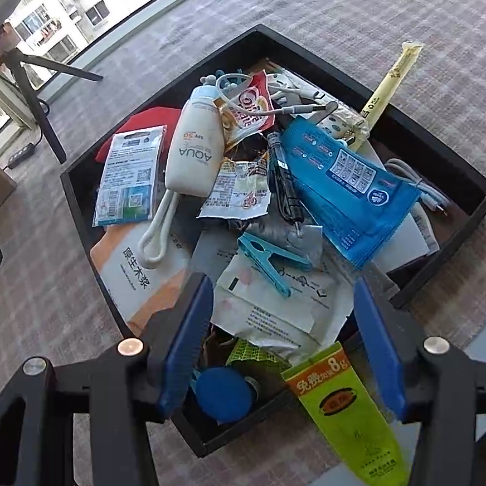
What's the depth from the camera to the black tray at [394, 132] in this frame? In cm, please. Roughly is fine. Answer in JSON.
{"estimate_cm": 31}

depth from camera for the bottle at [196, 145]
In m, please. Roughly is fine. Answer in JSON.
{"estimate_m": 0.27}

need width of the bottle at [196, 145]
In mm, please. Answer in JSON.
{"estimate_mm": 44}

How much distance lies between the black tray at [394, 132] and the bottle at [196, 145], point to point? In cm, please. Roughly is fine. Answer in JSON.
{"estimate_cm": 18}

